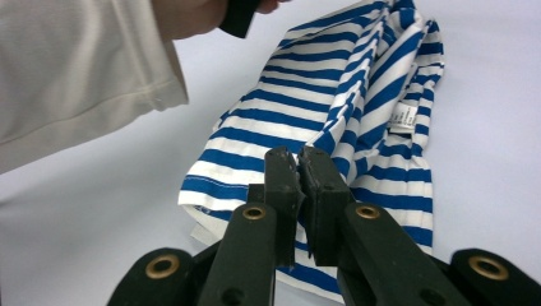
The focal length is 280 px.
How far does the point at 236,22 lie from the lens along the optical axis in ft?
0.643

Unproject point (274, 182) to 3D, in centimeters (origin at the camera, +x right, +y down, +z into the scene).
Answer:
(0.1, 0.9, 8.1)

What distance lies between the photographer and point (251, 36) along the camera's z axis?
1.171ft

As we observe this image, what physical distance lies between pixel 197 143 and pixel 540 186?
226 mm

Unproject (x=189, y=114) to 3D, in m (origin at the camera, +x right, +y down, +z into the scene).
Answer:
(-0.080, -0.038, 0.275)

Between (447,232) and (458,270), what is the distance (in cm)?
10.1

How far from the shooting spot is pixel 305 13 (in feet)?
1.180

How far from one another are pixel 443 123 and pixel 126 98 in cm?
20.2

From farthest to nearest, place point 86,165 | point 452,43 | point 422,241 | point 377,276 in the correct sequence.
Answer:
point 86,165 > point 452,43 > point 422,241 > point 377,276

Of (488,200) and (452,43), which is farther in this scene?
(452,43)

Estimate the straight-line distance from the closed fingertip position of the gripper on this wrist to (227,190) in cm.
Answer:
7.0

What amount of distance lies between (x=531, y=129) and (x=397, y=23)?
11.7 cm

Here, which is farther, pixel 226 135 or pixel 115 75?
pixel 226 135

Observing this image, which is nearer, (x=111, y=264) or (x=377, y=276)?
(x=377, y=276)

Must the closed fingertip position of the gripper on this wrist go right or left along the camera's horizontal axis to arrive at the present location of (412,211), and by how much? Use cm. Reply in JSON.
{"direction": "right", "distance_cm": 6.9}

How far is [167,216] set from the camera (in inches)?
7.80

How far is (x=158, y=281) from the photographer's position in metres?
0.052

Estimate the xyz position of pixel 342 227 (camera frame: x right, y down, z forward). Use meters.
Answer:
(0.019, 0.019, 0.071)

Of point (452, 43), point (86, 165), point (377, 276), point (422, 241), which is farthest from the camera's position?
point (86, 165)

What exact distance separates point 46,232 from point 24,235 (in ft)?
0.078

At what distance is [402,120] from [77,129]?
0.209 meters

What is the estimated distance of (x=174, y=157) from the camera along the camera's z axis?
0.781ft

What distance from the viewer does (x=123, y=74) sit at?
0.517ft

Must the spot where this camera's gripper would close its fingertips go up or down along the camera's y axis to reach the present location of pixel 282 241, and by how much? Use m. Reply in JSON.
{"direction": "down", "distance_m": 0.019}

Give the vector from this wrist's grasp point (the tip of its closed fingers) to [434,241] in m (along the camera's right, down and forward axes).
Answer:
(0.073, 0.038, 0.025)

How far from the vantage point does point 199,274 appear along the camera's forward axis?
0.203 feet

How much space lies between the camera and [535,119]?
0.166 metres
